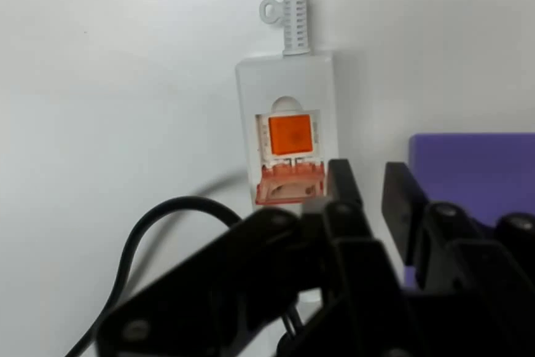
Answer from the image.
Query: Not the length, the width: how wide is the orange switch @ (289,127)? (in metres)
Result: 0.022
